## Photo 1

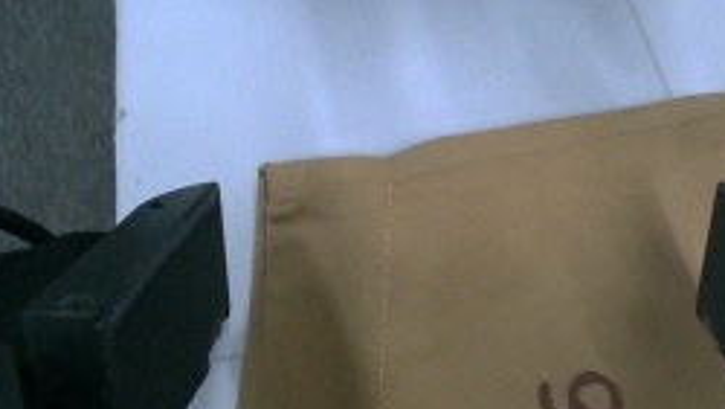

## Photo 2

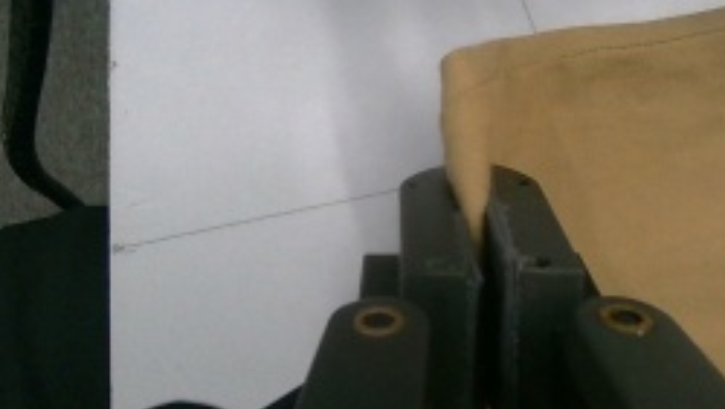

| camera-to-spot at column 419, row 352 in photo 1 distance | 10.5cm |
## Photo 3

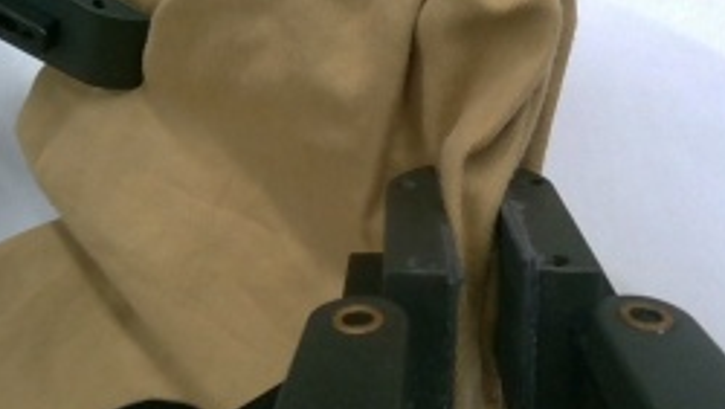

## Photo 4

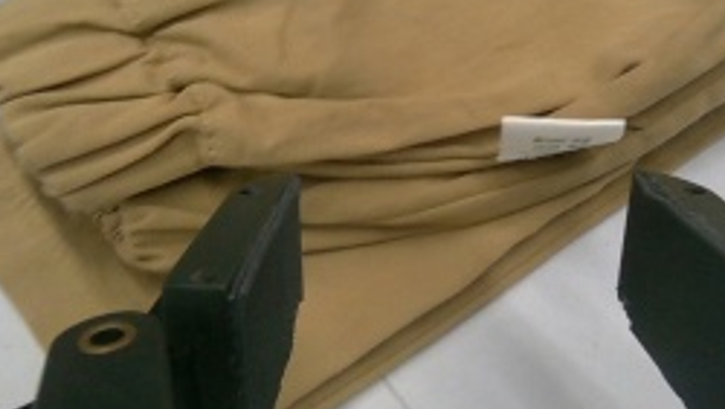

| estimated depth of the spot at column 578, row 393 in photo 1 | 10.0cm |
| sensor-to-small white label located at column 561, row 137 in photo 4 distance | 14.4cm |
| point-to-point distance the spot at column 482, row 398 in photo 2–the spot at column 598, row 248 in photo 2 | 4.7cm |
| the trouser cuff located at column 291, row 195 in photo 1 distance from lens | 11.6cm |
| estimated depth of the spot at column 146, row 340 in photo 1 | 7.1cm |
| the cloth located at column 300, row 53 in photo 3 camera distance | 10.1cm |
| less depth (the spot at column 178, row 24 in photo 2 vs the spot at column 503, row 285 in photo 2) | the spot at column 503, row 285 in photo 2 |
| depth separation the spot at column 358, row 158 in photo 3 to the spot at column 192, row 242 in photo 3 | 3.6cm |
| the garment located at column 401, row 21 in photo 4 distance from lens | 16.9cm |
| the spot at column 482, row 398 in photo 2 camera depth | 8.5cm |
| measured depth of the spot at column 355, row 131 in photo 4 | 15.0cm |
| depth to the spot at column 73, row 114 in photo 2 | 93.4cm |
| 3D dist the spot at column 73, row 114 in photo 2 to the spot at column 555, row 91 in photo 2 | 92.0cm |
